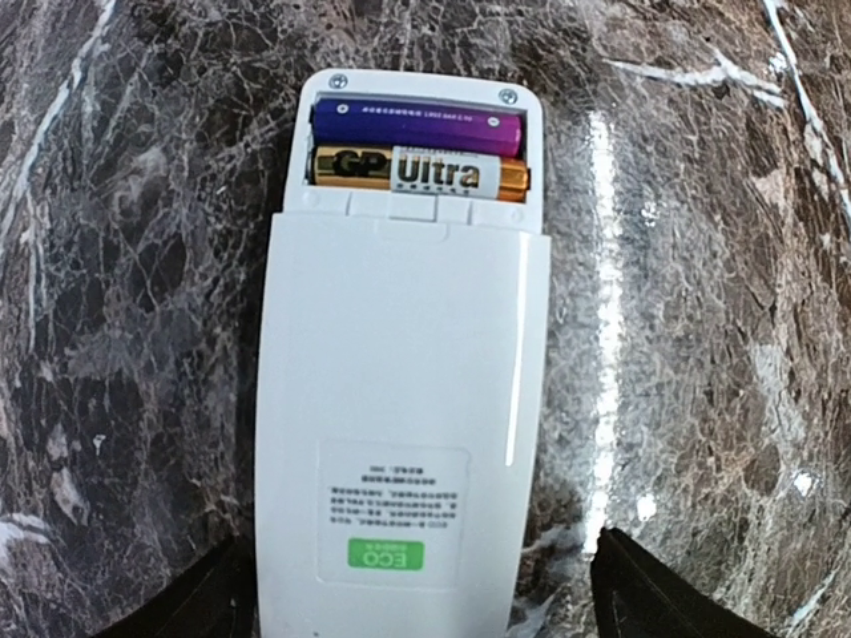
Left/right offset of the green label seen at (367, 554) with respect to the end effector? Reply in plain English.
Just about 1.2 cm to the left.
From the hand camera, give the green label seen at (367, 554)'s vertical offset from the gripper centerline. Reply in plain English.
1.2 cm up relative to the gripper axis.
